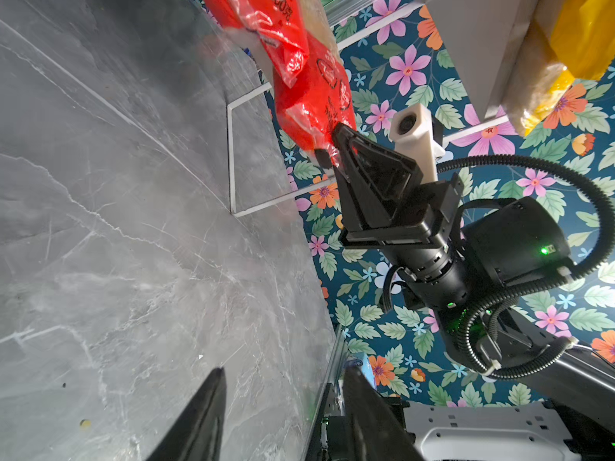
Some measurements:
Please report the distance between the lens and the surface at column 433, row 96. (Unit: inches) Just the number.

24.5

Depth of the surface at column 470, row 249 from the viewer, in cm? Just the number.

25.1

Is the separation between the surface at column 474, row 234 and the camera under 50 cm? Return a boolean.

True

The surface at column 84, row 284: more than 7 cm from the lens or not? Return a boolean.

True

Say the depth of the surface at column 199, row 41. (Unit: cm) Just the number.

41.9

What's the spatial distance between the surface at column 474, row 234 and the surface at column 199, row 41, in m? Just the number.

0.476

